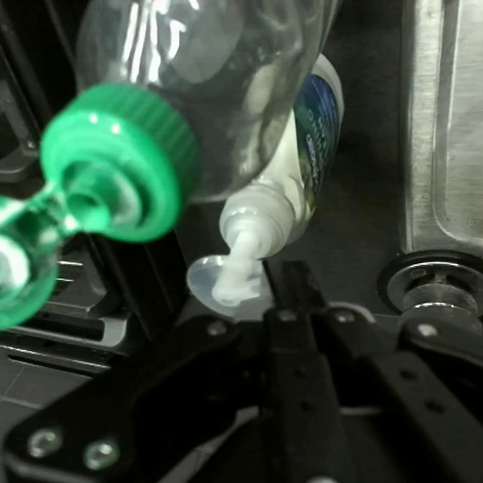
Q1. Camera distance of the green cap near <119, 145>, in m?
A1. 0.085 m.

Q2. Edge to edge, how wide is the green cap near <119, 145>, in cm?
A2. roughly 2.8 cm

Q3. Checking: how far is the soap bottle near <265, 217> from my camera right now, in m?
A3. About 0.208 m from the camera.

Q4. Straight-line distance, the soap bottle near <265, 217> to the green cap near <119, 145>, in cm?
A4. Somewhere around 13.0 cm.

